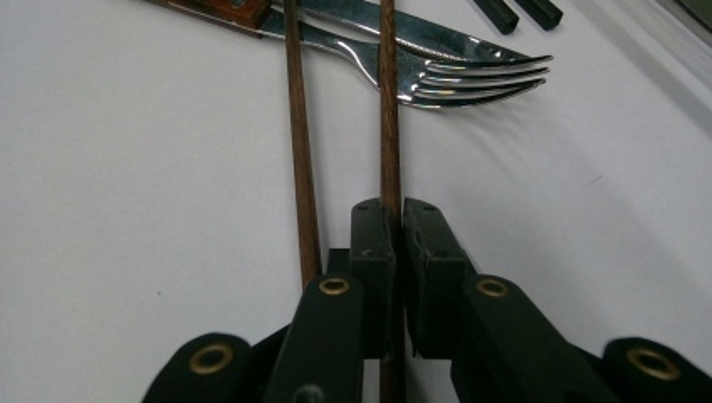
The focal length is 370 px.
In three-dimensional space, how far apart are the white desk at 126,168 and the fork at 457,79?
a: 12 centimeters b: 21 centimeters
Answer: a
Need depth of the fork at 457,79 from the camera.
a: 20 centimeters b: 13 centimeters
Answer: b
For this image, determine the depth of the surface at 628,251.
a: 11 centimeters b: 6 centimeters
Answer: a
